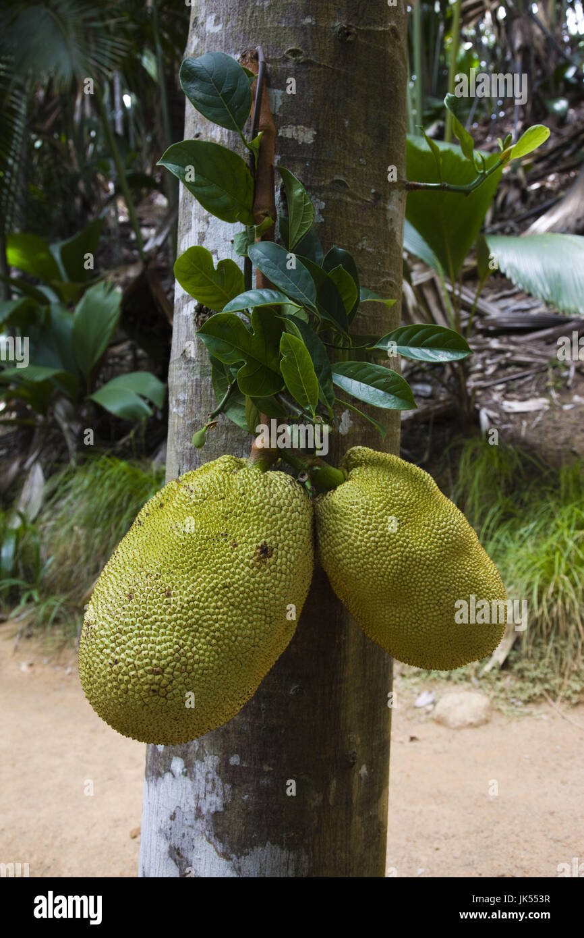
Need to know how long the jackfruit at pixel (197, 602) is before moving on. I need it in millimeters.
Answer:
331
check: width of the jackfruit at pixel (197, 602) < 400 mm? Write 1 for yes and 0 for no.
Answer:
1
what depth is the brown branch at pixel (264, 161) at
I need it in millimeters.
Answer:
1169
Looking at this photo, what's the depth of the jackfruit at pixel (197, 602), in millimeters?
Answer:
1023
